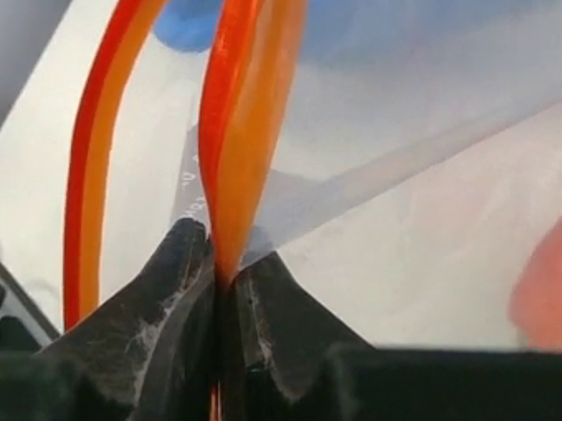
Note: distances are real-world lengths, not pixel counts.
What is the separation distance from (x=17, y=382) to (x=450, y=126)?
344 mm

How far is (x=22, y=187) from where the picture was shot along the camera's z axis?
0.609 meters

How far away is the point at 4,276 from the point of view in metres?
0.593

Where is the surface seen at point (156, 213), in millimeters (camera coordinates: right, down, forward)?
(-89, 2, 505)

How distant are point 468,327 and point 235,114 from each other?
0.892 ft

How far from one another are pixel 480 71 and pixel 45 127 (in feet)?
1.298

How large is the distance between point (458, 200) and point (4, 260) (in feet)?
1.337

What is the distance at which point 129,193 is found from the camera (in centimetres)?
51.3

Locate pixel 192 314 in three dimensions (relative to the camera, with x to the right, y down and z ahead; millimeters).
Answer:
(-12, 14, 96)

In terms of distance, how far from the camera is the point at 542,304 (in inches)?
13.62

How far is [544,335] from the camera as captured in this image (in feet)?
1.129

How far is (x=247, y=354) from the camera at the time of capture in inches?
3.40

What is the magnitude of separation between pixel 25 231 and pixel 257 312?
543mm

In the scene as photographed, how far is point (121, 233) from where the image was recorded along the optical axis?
514mm

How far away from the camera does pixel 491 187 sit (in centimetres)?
36.0

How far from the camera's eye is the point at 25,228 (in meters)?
0.595

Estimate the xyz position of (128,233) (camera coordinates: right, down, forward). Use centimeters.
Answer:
(-11.1, 1.6, 51.2)
